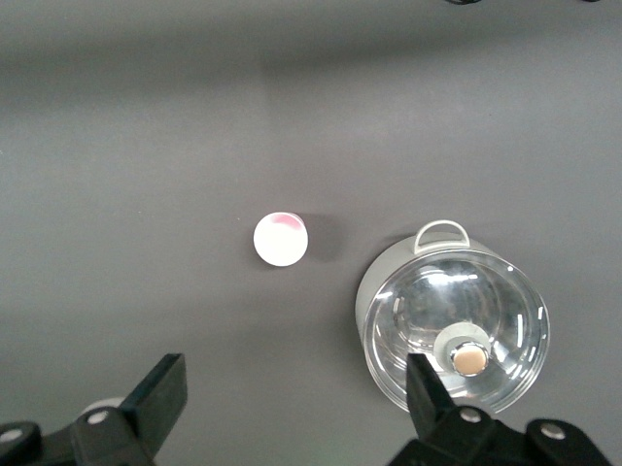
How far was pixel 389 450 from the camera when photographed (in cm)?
66.2

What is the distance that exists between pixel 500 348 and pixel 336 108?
0.425 meters

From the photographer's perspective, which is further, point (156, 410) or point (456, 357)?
point (456, 357)

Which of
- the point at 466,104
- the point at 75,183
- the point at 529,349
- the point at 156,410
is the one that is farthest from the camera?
the point at 75,183

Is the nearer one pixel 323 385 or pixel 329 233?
pixel 329 233

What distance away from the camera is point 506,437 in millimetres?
103

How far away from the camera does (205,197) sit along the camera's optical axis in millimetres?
608

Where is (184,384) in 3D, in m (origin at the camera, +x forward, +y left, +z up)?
(0.157, 0.054, -0.063)

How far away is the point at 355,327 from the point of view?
63.0 centimetres

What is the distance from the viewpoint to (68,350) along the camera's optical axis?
0.662 metres

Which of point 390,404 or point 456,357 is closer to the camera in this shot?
point 456,357

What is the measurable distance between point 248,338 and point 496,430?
57.9 cm

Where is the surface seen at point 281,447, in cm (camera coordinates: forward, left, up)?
(67.1, 5.8, -38.2)

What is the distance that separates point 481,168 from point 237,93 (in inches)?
15.55

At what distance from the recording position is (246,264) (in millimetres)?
622

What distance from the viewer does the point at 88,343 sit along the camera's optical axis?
65.8 centimetres

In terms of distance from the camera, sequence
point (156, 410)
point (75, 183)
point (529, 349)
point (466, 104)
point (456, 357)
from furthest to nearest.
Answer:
point (75, 183), point (466, 104), point (529, 349), point (456, 357), point (156, 410)

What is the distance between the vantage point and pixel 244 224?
61.2 centimetres

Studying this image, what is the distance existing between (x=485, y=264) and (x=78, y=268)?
0.643 metres

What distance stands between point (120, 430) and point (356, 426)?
0.636m

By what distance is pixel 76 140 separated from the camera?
0.604 meters

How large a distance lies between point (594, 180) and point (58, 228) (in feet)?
2.844

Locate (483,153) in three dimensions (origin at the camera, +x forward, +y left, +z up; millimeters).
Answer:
(576, -262, 124)
